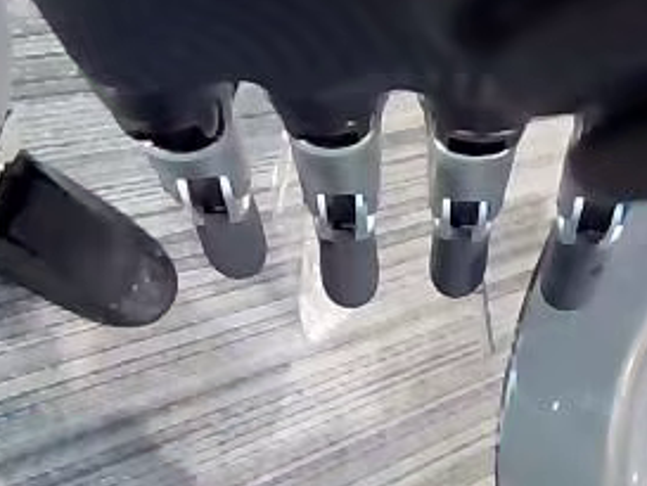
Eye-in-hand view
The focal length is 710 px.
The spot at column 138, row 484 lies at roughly 512 mm from the camera.
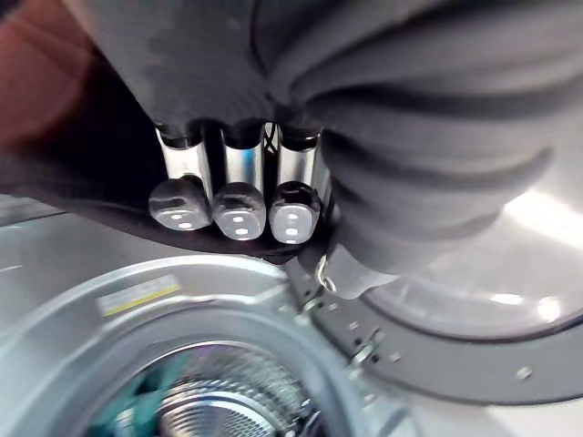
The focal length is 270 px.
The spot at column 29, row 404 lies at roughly 219 mm from the camera.
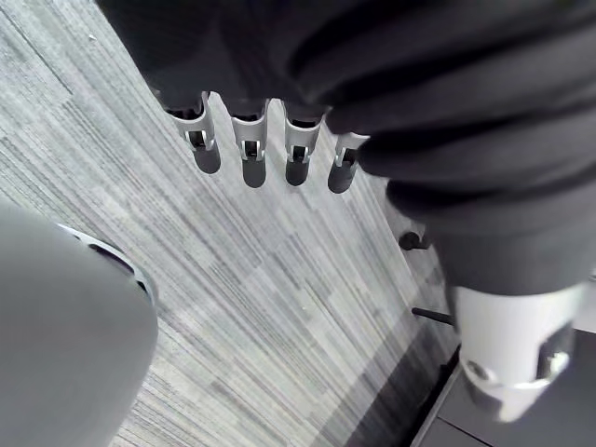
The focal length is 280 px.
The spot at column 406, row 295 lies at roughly 1110 mm from the camera.
